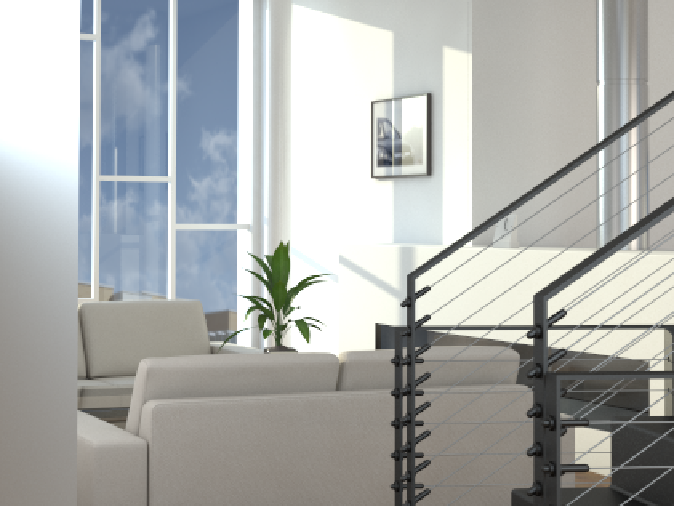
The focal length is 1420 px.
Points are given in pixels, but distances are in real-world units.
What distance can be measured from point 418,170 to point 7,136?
6166 millimetres

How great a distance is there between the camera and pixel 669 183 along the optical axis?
7080mm

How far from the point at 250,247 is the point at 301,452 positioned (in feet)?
16.0

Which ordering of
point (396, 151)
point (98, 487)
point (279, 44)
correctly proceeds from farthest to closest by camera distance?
1. point (279, 44)
2. point (396, 151)
3. point (98, 487)

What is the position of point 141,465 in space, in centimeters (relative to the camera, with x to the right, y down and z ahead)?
(-55, 59, 398)

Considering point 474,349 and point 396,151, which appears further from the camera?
point 396,151

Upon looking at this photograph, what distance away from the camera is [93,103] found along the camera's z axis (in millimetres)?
8528

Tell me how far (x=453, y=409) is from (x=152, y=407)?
980 millimetres

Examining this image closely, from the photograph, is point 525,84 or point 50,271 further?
point 525,84

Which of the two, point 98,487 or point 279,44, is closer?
point 98,487

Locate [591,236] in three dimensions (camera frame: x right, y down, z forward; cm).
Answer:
(122, -9, 701)

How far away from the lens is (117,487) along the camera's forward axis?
395 centimetres

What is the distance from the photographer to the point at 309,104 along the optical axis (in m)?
8.37

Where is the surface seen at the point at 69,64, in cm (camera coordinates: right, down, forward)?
(-22, -16, 117)

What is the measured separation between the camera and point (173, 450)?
4.01m

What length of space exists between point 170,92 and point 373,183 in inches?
68.1

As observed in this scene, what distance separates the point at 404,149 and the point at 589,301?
202cm

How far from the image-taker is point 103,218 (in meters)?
8.57

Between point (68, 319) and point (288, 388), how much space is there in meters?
3.11

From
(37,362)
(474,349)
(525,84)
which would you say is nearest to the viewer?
(37,362)

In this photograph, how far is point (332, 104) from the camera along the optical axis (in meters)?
8.13

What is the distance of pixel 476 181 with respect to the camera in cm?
688

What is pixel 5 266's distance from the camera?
1.15 metres
